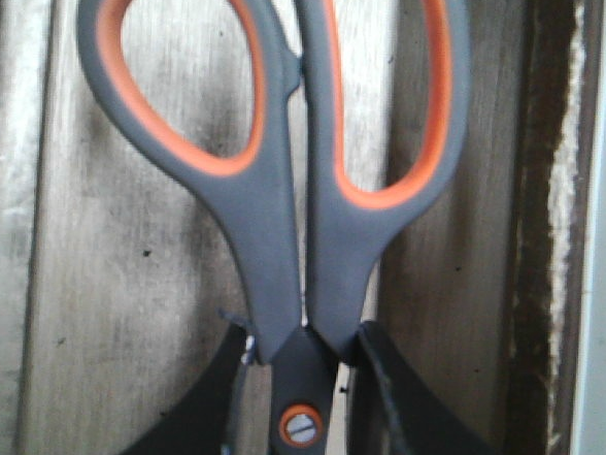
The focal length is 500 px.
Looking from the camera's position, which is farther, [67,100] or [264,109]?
[67,100]

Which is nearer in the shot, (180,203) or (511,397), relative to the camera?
(511,397)

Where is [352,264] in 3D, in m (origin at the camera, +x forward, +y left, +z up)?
(0.097, -0.010, -0.007)

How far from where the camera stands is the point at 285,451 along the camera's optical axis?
107mm

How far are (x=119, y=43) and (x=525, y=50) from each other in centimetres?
10.0

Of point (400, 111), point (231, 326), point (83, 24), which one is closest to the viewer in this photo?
point (83, 24)

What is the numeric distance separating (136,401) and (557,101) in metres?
0.14

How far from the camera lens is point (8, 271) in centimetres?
9.8

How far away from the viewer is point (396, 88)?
195 mm

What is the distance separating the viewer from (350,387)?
0.286 feet

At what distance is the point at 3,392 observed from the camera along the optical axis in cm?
10.0

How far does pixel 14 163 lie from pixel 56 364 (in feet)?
0.21

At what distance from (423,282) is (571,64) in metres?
0.10

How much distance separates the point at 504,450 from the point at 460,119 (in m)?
0.08

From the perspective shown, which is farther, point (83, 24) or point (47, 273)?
point (47, 273)

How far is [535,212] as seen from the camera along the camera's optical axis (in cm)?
12.1

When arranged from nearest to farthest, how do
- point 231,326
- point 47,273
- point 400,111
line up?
point 231,326, point 47,273, point 400,111

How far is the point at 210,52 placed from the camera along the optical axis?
0.511 feet

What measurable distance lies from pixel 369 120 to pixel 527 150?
7.6 cm

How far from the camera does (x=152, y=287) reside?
0.490ft

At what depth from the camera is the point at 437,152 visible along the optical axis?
3.63 inches

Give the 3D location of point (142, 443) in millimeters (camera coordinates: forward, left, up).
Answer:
(71, 22, -30)

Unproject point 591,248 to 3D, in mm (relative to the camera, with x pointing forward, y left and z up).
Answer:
(116, -65, -5)
